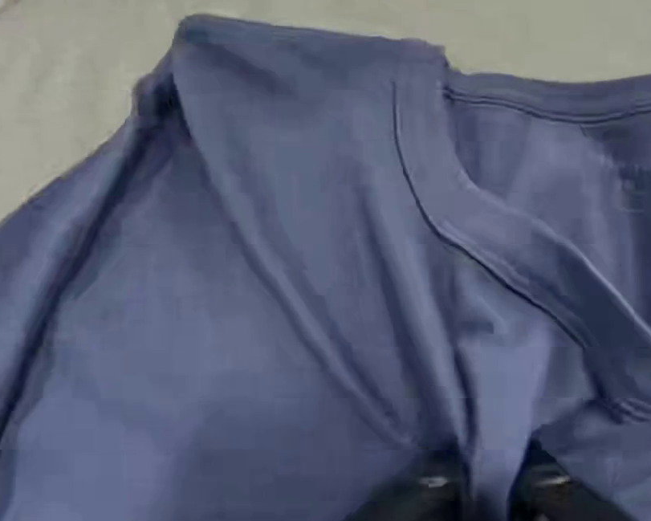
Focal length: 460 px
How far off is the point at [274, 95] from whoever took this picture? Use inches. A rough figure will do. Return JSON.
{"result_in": 7}

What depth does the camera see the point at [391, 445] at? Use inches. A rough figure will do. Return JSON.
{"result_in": 5}

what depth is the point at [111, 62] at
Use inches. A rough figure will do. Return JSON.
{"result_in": 10}

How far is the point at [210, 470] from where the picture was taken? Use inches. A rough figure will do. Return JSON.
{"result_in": 5}

